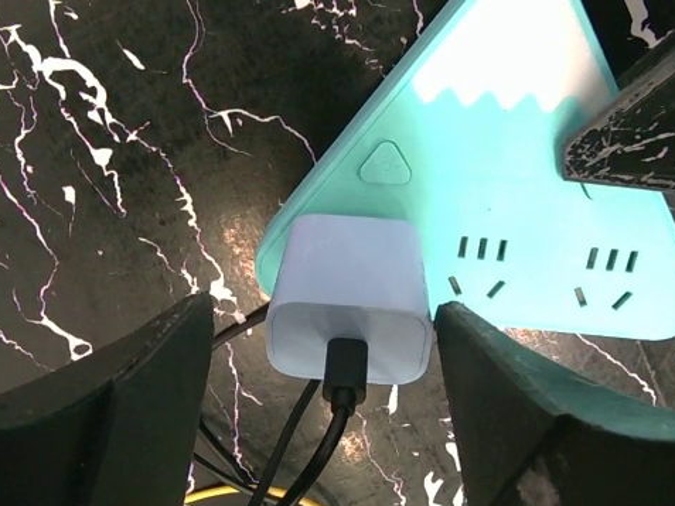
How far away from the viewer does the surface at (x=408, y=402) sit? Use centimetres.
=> About 23.2 cm.
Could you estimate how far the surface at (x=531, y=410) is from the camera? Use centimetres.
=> About 8.6 cm.
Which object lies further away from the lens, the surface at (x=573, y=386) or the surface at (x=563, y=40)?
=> The surface at (x=563, y=40).
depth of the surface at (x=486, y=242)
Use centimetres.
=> About 17.8 cm.
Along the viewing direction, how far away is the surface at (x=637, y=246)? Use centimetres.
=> About 17.5 cm.
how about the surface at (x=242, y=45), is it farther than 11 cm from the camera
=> Yes.
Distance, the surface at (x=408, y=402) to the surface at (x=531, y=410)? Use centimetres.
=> About 15.1 cm.
